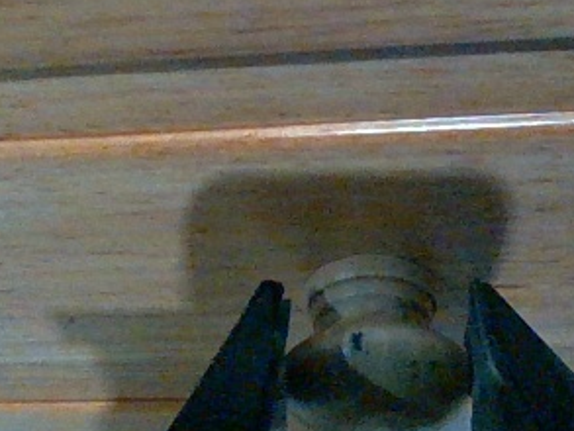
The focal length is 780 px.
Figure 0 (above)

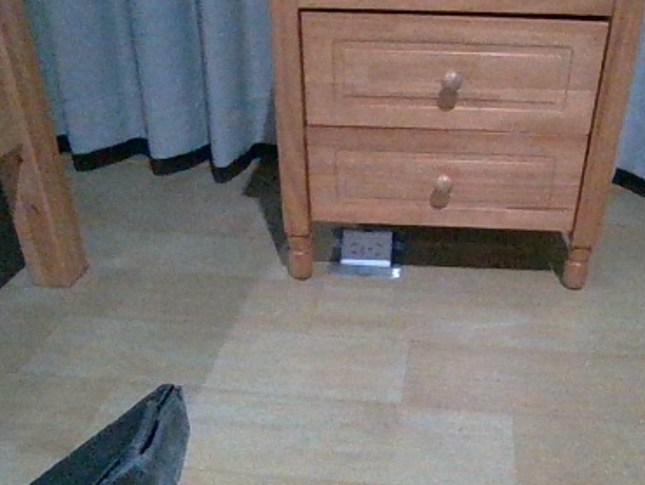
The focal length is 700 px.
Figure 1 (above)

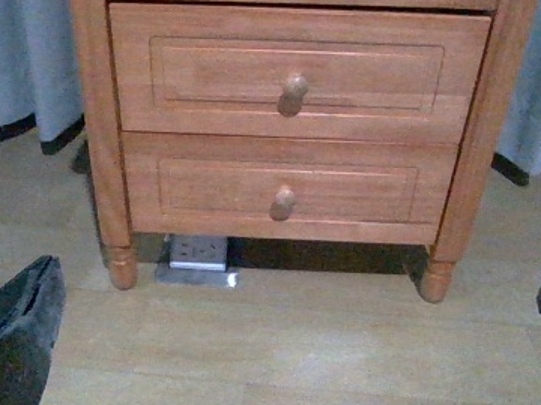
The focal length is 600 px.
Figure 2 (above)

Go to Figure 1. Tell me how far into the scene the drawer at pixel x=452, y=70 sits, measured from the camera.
~88.2 centimeters
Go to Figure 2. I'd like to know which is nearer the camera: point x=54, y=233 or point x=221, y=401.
point x=221, y=401
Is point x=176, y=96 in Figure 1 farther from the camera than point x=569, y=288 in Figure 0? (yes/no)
yes
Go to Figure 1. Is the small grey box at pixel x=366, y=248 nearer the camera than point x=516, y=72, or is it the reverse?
point x=516, y=72
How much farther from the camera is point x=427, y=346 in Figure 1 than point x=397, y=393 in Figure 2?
22.5 centimeters
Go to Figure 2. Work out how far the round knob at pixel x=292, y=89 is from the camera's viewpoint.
~57.6 centimeters
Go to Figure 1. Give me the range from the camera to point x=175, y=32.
~126.3 centimeters
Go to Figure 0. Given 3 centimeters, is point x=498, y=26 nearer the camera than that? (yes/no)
no
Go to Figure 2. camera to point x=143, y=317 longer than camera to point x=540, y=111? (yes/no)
no
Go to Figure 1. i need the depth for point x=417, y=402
~83.1 centimeters
